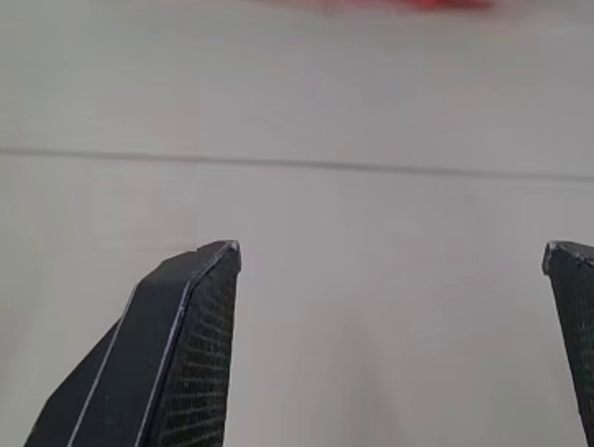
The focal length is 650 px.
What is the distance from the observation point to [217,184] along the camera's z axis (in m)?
0.243

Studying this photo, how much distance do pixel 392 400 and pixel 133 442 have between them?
0.107 metres

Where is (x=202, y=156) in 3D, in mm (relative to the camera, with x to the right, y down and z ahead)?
(-37, -26, 256)

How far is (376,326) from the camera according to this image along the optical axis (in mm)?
177

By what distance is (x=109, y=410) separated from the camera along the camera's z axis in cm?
6.1

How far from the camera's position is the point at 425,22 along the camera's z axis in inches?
15.28

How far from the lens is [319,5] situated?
0.385m

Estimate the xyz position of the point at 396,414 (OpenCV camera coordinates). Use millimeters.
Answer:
(23, 45, 151)

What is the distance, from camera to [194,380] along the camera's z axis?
0.071 metres

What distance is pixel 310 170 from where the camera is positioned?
0.256m

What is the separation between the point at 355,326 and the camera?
0.177 metres

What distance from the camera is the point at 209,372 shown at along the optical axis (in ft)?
0.255

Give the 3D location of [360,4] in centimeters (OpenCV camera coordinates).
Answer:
(3.8, -13.3, 39.3)
